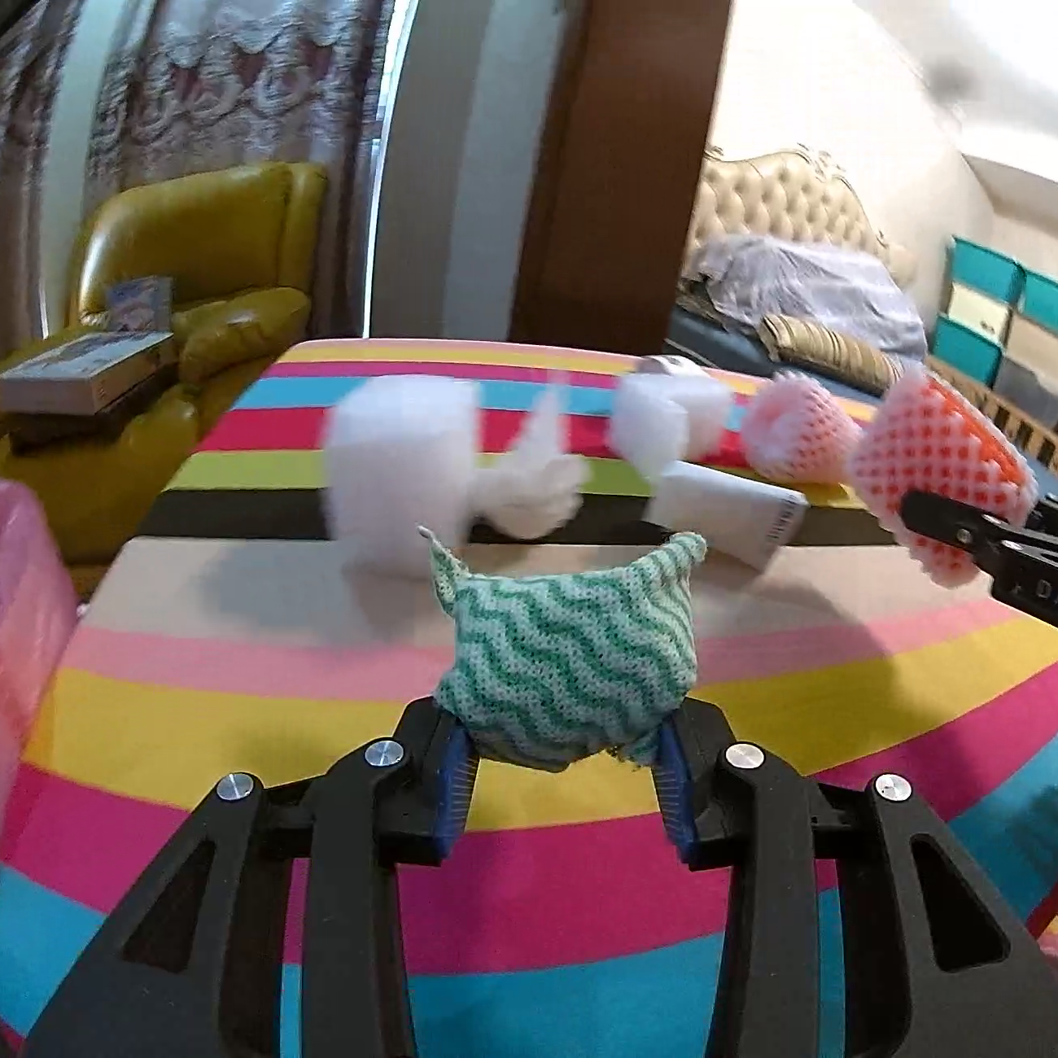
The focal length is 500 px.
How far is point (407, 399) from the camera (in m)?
0.181
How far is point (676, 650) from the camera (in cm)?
9.4
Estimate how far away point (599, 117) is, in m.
0.551
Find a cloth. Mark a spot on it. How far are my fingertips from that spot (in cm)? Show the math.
Where the fingertips would meet: at (563, 667), depth ~ 13.1 cm
Cloth: at (569, 666), depth ~ 9.0 cm
Forward = object depth - fingertip depth = 9.0 - 13.1 = -4.1 cm
Right of the fingertips ~ 0.1 cm
Down from the fingertips ~ -1.1 cm
Total distance = sqrt(forward**2 + right**2 + down**2) = sqrt((-4.1)**2 + 0.1**2 + (-1.1)**2) = 4.2 cm
